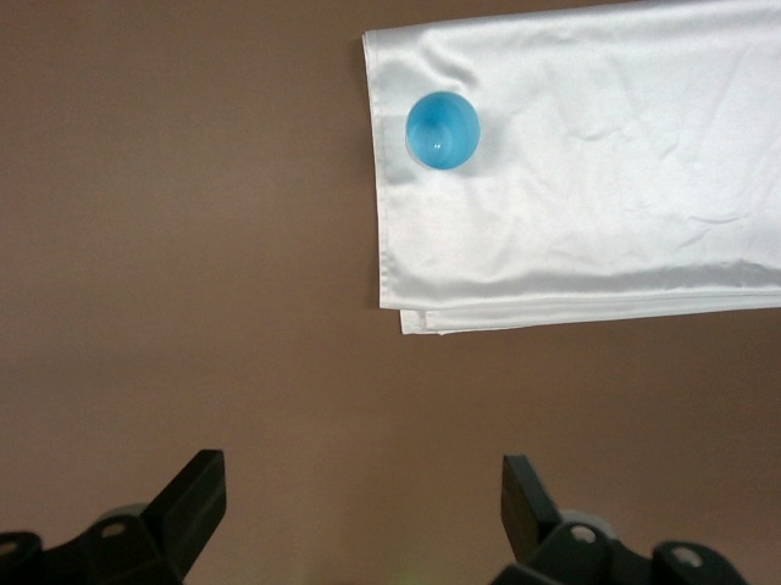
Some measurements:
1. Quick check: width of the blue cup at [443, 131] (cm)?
7.2 cm
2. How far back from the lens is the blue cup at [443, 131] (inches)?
18.2 in
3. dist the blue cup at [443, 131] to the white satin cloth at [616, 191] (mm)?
234 mm
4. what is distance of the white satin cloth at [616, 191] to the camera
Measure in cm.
55.2 cm
